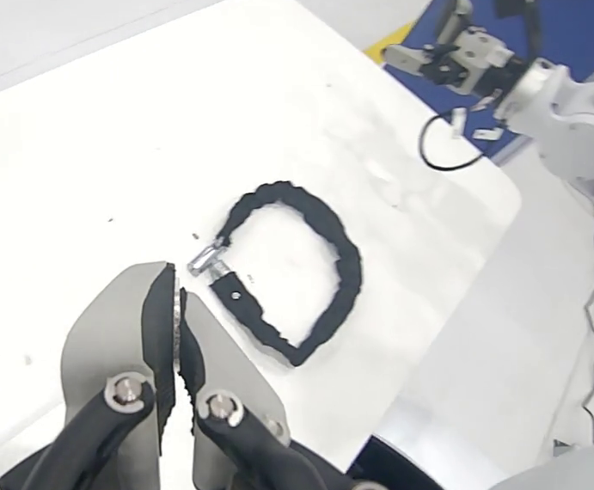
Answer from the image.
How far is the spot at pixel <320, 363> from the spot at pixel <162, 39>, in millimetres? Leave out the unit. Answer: 528
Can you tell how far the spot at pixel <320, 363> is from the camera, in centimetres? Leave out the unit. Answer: 46.7
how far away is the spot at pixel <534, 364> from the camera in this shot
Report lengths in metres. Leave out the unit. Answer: 1.532
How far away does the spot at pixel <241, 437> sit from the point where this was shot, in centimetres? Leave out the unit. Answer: 7.6
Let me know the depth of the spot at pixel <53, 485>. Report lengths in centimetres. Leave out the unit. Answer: 5.8
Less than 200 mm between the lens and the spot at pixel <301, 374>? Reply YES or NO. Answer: NO
